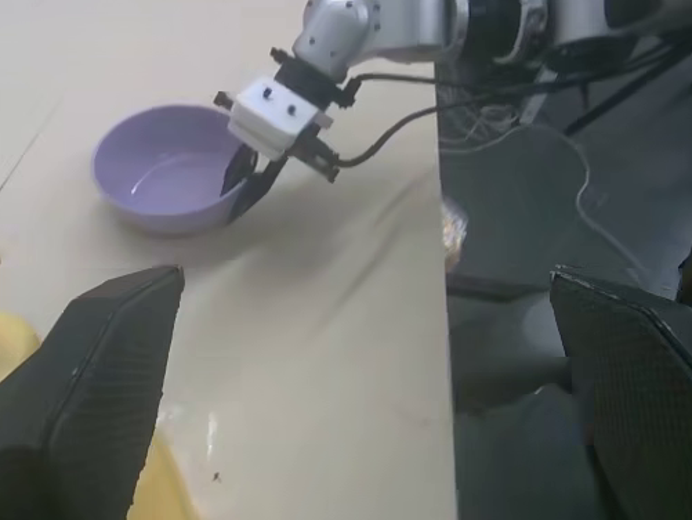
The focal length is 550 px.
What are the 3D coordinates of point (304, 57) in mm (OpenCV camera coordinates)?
(-28, -139, 368)

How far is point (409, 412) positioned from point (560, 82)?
0.881ft

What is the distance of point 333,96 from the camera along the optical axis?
0.385 metres

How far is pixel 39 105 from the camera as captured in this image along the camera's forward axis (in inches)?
20.06

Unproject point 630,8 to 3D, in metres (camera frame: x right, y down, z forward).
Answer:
(0.182, -0.161, 0.346)

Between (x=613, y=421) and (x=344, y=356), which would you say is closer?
(x=613, y=421)

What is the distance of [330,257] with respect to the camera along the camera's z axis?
44.4 cm

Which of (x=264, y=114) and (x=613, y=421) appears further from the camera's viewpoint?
(x=264, y=114)

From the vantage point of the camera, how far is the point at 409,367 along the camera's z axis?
0.394 meters

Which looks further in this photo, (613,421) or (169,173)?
(169,173)

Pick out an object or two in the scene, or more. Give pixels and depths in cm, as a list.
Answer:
- bowl (163, 170): 45.6 cm

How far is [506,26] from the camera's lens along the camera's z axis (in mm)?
382

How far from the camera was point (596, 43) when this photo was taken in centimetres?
37.0

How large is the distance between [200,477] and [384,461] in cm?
11.4

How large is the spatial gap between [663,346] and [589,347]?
18mm

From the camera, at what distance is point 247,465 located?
1.103ft

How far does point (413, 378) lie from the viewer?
0.388 m

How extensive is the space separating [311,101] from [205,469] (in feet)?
0.821
